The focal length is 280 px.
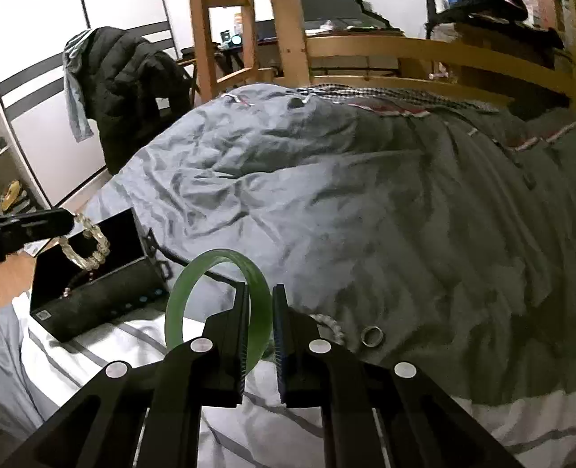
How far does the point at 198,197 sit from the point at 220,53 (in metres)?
1.632

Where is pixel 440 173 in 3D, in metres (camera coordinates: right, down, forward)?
(0.238, -0.091, 0.375)

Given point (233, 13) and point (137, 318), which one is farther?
point (233, 13)

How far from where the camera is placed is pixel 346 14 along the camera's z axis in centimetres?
142.9

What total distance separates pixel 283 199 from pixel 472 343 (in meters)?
0.294

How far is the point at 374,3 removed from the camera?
4.499ft

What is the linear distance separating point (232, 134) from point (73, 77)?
126.2 cm

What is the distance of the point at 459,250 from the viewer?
27.5cm

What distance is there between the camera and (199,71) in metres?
0.645

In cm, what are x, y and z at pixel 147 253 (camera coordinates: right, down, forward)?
(-15.6, 2.2, 28.0)

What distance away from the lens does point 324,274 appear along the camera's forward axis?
0.285 m

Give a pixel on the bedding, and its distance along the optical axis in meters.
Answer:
(351, 206), 0.350 meters

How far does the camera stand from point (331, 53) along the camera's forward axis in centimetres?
76.9

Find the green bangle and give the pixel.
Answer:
[217, 300]

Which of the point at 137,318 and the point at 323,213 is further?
the point at 323,213

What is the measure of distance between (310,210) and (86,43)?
4.750 ft

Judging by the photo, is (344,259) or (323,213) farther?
(323,213)

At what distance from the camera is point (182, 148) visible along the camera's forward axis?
1.666ft

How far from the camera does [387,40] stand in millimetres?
664
